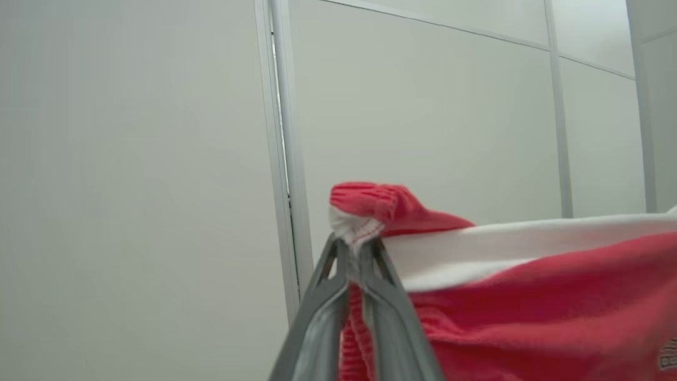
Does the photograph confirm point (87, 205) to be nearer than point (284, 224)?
Yes

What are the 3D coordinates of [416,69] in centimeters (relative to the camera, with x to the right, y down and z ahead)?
(21.0, -32.3, 83.9)

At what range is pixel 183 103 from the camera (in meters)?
0.615

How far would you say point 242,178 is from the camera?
2.120ft

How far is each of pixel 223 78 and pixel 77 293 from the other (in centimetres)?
46.6

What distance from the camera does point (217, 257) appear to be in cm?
61.0

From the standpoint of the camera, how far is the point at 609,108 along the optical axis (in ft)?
3.460

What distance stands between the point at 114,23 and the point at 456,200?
2.804 feet

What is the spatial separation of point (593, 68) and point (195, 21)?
126.7 cm

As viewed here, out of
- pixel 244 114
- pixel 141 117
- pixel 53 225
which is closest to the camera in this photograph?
pixel 53 225

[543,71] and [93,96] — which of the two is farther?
[543,71]

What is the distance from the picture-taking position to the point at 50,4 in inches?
21.29

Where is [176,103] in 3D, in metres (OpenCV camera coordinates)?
(-0.303, -0.162, 0.609)

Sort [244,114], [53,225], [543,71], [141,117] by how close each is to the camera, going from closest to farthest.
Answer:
[53,225] → [141,117] → [244,114] → [543,71]

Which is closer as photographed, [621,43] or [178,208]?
[178,208]

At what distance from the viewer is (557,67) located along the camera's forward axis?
102.9 centimetres

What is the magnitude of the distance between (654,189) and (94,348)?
5.269ft

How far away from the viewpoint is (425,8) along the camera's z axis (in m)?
0.862

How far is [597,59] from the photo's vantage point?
105.6cm

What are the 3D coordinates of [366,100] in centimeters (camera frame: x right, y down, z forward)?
(7.0, -21.9, 77.5)

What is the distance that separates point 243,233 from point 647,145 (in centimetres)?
135.9

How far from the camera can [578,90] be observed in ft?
3.388

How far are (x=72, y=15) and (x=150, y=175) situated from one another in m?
0.297
